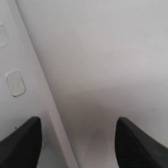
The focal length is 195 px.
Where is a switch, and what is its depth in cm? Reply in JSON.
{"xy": [15, 83], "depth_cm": 14.2}
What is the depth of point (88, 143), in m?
0.150
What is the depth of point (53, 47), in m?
0.170
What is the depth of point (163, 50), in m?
0.152
